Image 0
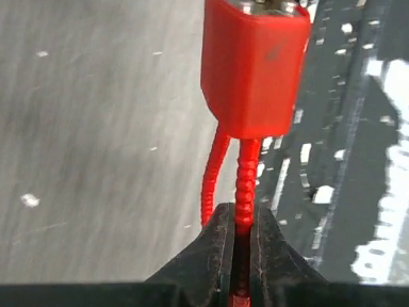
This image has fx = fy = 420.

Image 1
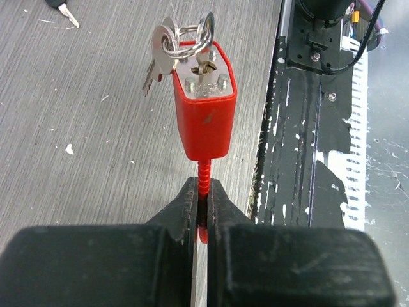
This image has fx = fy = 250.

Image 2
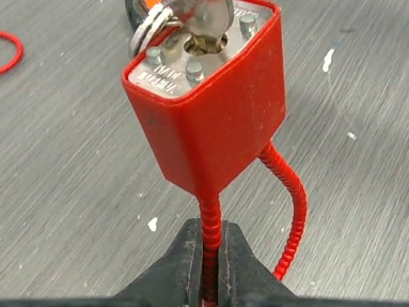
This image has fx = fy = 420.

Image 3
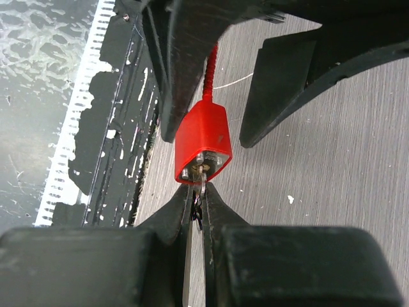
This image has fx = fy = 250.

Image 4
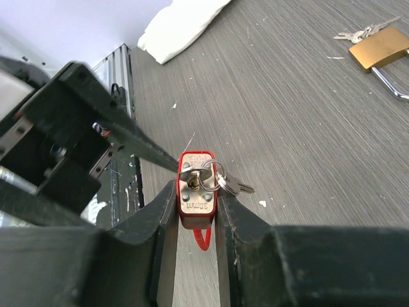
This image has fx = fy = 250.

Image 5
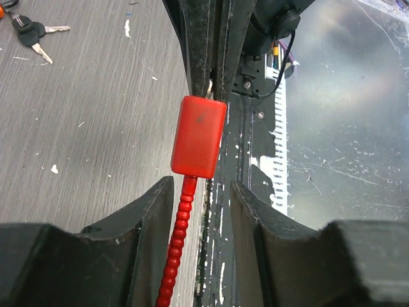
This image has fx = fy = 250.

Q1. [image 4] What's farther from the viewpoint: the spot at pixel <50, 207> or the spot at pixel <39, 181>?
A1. the spot at pixel <39, 181>

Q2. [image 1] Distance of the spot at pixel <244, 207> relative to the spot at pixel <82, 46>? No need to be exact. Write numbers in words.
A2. twenty-five centimetres

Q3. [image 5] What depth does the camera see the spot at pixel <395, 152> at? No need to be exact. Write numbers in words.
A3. fifty-one centimetres

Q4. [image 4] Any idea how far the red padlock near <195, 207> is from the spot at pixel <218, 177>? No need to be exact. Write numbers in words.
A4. two centimetres

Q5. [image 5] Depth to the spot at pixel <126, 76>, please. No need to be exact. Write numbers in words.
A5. thirty-six centimetres

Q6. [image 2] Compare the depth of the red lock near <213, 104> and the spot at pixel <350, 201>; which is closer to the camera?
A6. the red lock near <213, 104>

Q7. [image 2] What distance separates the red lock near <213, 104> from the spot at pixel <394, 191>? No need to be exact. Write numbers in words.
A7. twenty-nine centimetres

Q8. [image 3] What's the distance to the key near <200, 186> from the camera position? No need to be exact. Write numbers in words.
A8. thirteen centimetres

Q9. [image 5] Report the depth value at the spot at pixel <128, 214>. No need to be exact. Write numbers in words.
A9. nine centimetres

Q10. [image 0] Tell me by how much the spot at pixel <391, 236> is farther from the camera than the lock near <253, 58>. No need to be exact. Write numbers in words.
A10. twenty-one centimetres

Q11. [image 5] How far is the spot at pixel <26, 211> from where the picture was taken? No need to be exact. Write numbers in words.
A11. twenty-eight centimetres

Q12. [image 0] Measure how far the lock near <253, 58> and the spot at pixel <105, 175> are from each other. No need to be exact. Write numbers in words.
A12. seventeen centimetres

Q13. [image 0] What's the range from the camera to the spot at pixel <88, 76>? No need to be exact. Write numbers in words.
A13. twenty-four centimetres

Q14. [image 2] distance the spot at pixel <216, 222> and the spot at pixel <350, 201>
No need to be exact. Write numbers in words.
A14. twenty-four centimetres

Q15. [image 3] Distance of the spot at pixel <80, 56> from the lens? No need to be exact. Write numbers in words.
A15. thirty-seven centimetres

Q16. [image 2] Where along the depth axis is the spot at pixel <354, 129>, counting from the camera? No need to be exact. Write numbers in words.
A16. thirty-six centimetres

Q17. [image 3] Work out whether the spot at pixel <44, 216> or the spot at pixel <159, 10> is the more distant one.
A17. the spot at pixel <44, 216>

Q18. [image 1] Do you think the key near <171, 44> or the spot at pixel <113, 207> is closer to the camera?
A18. the key near <171, 44>

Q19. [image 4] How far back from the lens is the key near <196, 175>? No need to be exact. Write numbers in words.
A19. twelve centimetres

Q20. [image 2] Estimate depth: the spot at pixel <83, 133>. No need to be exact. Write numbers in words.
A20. thirty-six centimetres

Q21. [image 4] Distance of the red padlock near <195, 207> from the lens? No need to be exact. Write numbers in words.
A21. eleven centimetres

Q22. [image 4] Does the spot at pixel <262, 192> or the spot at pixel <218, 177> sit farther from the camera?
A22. the spot at pixel <262, 192>

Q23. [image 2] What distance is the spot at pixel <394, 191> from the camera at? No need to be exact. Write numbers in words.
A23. thirty-three centimetres

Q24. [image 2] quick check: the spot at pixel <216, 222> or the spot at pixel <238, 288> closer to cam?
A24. the spot at pixel <238, 288>

